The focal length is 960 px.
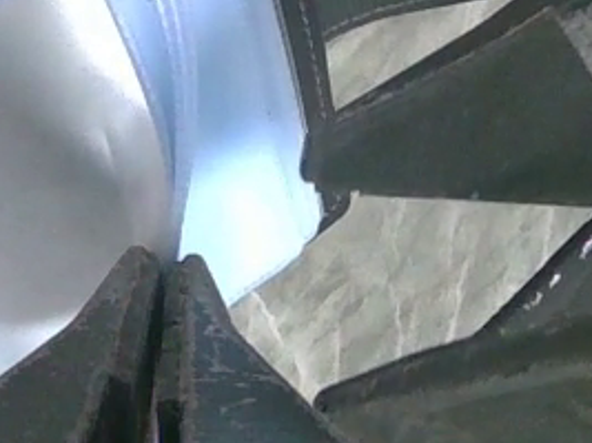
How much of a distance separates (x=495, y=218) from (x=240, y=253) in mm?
111

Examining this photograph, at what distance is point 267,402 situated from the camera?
0.09m

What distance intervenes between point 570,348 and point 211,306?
46 millimetres

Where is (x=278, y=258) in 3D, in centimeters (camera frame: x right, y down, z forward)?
(-0.4, 0.8, 21.0)

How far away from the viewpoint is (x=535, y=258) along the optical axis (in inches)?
12.21

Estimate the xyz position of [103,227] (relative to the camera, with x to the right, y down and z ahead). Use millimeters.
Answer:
(-34, 1, 166)

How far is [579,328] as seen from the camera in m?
0.13

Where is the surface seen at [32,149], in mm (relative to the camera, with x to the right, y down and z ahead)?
(-43, -12, 153)

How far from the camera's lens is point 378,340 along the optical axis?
0.26 m

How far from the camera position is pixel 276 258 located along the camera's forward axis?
210 mm

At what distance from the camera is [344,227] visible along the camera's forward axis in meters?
0.24

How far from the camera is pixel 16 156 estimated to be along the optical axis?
15.2 cm

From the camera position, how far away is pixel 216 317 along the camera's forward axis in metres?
0.11

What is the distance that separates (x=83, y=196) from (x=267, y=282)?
7.2cm

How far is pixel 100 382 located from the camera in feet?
0.30

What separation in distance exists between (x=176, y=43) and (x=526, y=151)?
6.8 cm
